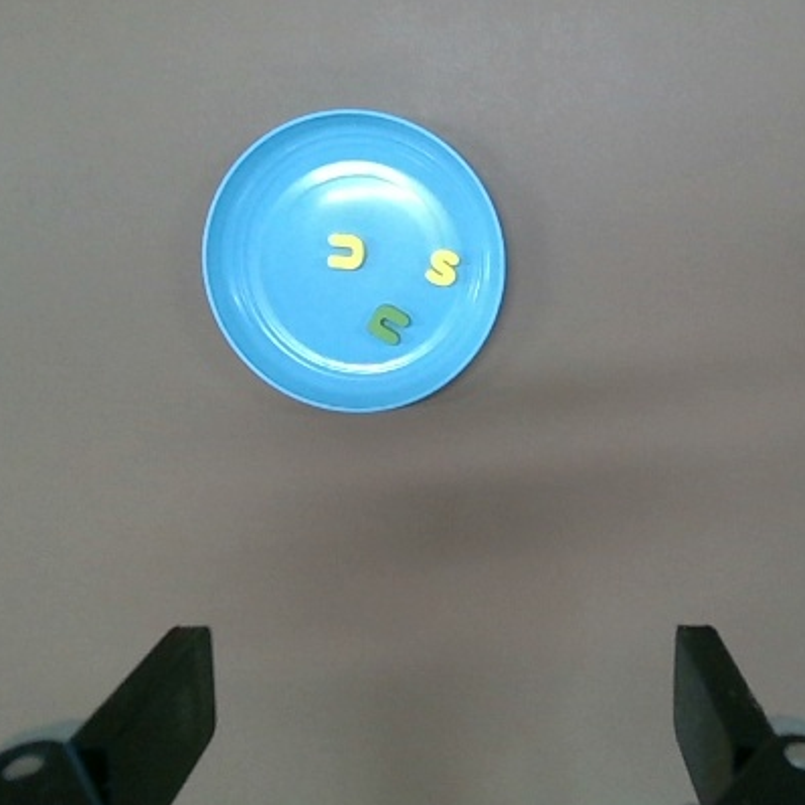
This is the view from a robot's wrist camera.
Q: Robot, how far forward along the gripper's axis is the blue plate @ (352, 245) from your fingertips? I need it in m. Answer in JSON.
A: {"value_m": 0.369}
Q: How far is the blue plate from the tool's pointing line, up or down, in the wrist camera image? I need it in m. Answer in JSON. Positive means down.
A: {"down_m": -0.097}
Q: In the left-right direction, how far is the blue plate from the fingers? I need it in m. Answer in JSON. Count right as positive.
A: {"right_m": -0.086}
